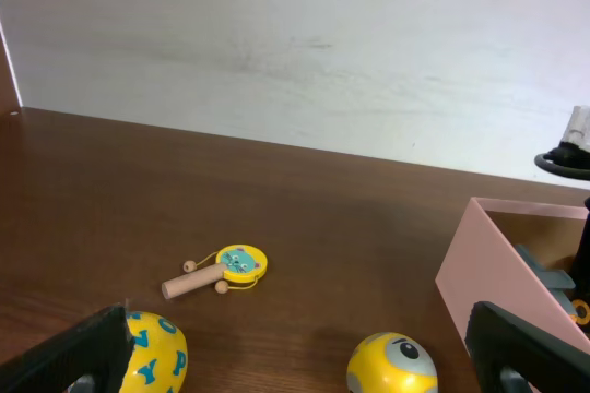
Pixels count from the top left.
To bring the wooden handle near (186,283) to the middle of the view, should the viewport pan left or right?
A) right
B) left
B
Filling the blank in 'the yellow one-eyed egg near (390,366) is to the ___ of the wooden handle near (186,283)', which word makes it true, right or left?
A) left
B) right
B
